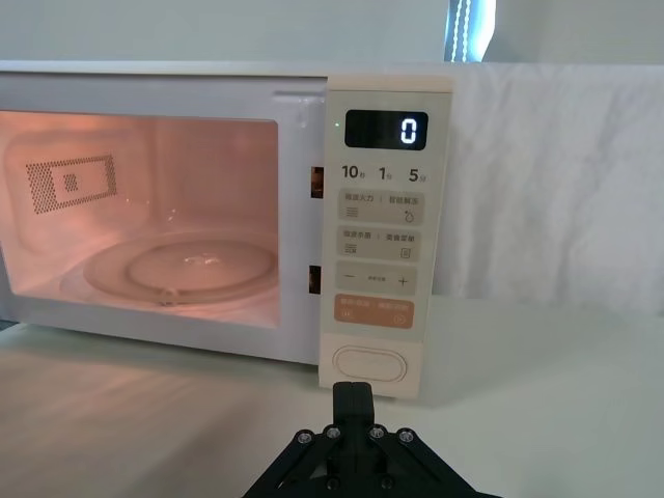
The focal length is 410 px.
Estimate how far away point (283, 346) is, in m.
0.336
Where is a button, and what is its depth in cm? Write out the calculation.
Location: (384, 365)
Endpoints: (334, 359), (406, 368)
Apparent size = √((406 − 334)² + (368 − 359)²) = 73 px
True size ≈ 5.6 cm
Depth = focal length × true size ÷ apparent size = 410 × 5.6 ÷ 73 = 31.5 cm
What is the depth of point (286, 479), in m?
0.120
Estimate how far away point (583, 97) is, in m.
0.527
